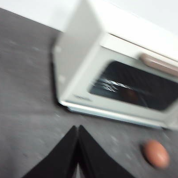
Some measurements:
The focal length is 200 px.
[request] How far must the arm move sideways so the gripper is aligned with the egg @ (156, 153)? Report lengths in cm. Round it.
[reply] 16 cm to the right
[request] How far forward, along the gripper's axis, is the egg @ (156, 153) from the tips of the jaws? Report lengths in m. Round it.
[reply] About 0.24 m
